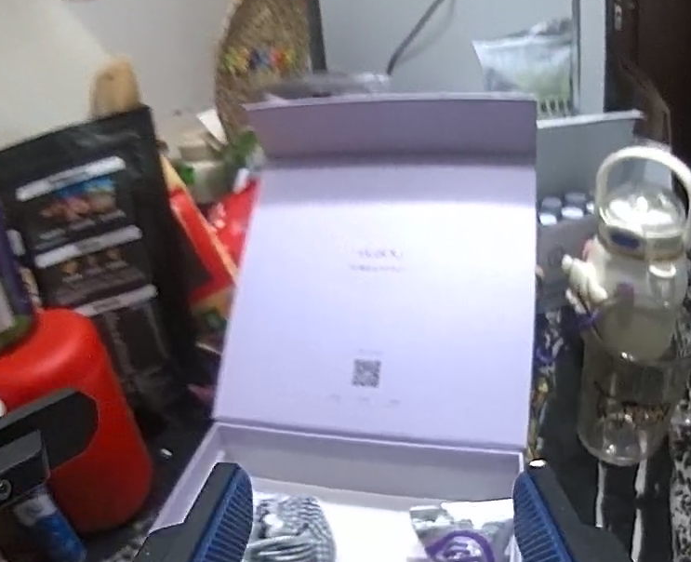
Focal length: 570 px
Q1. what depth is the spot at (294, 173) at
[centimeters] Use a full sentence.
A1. In this image, the depth of the spot at (294, 173) is roughly 46.8 cm.

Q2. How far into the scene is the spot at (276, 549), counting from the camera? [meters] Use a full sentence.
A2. From the viewpoint of this photo, the spot at (276, 549) is 0.299 m away.

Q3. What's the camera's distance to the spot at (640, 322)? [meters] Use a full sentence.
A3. In this image, the depth of the spot at (640, 322) is roughly 0.421 m.

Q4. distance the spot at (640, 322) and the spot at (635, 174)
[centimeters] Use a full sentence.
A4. distance from the spot at (640, 322) to the spot at (635, 174) is roughly 28.0 cm

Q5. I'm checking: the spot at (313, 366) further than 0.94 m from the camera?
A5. no

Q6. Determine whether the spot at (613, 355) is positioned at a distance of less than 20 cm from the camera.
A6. no

